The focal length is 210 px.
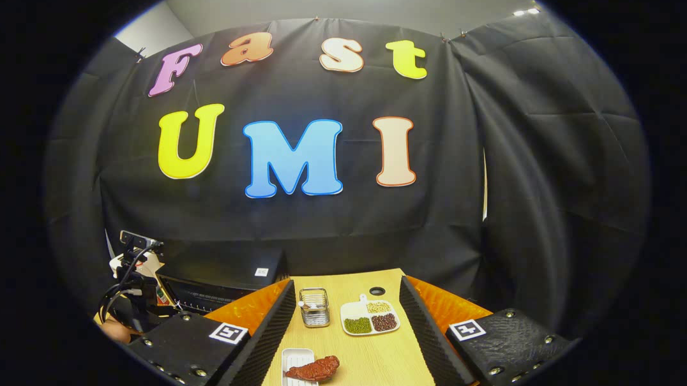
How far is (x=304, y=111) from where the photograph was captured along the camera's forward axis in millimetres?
673

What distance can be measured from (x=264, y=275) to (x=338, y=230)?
362mm

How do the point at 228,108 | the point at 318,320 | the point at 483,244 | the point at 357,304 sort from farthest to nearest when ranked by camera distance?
1. the point at 483,244
2. the point at 228,108
3. the point at 357,304
4. the point at 318,320

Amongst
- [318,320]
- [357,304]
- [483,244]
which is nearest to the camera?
[318,320]

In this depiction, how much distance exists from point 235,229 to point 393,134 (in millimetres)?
718

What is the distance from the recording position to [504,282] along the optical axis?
0.540 m

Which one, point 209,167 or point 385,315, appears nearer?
point 385,315

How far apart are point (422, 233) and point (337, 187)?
1.348 ft

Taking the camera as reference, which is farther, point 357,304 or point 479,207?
point 479,207

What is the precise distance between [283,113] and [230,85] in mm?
282

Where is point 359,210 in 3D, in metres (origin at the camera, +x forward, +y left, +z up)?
(0.744, -0.057, -0.072)

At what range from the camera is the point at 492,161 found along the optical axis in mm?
658

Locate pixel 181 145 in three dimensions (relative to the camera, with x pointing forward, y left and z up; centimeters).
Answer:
(57.9, 62.5, 20.9)

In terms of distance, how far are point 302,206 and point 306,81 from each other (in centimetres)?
53.4

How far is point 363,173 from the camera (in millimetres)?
736

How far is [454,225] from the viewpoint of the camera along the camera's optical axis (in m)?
0.756

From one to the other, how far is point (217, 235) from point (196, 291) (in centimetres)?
34.1

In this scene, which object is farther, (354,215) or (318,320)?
(354,215)

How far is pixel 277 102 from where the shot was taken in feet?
2.125

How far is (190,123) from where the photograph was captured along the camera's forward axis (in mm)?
578

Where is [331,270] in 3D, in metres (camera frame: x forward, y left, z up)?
(0.742, 0.049, -0.341)

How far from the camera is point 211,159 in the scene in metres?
0.620

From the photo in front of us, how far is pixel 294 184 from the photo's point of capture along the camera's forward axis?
27.25 inches
